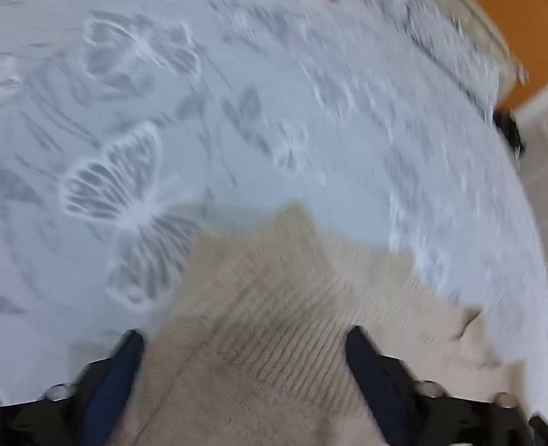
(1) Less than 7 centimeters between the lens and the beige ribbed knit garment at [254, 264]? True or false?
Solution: false
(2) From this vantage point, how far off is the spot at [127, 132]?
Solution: 17.7 centimeters
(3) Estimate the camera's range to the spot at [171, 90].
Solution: 21.3 centimeters
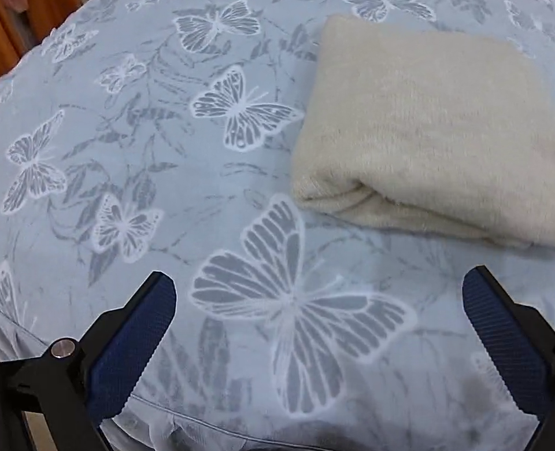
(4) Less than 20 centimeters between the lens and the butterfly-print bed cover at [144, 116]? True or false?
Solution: false
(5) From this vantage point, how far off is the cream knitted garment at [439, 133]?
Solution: 21.2 centimeters
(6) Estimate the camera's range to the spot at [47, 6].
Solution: 93.3 centimeters
